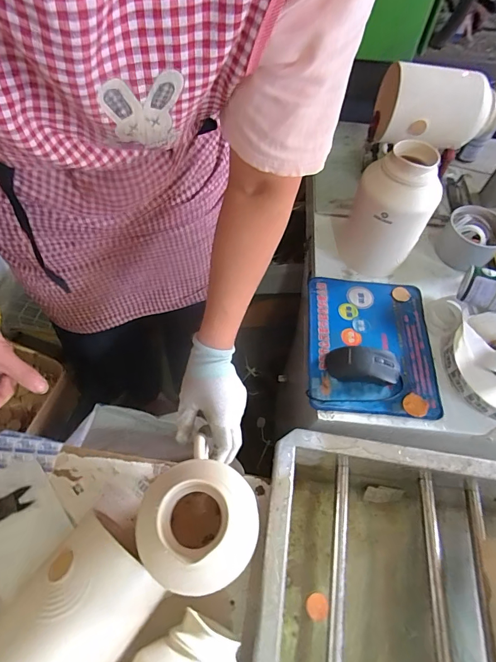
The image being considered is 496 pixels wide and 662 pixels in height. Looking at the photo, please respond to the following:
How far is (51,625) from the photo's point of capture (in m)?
0.380

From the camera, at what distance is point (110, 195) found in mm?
447

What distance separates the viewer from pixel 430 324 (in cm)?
68.7

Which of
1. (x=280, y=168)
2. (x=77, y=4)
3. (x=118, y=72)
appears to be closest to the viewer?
(x=77, y=4)

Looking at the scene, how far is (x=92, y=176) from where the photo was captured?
432mm

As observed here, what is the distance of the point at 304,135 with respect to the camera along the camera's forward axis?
31.9 centimetres

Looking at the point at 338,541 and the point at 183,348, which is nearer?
the point at 338,541

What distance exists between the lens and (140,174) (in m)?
0.441

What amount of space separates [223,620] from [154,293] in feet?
1.745

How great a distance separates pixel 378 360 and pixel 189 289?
1.242 feet

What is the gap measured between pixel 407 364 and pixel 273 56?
1.682 feet

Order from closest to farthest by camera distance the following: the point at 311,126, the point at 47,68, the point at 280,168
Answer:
the point at 47,68, the point at 311,126, the point at 280,168

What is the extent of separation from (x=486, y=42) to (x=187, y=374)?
1.194 metres

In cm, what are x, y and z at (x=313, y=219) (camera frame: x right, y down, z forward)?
(14.1, -24.0, 81.8)

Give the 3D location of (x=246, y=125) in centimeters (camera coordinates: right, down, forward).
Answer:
(-0.2, -17.1, 31.7)

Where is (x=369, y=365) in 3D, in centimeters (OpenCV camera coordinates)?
(19.0, 5.4, 59.3)

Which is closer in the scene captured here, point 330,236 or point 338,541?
point 338,541

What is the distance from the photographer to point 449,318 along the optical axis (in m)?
0.673

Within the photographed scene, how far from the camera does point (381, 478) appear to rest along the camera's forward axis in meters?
0.646

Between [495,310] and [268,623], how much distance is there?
0.588 m

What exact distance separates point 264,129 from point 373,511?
0.647 m

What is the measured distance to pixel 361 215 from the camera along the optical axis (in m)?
0.650
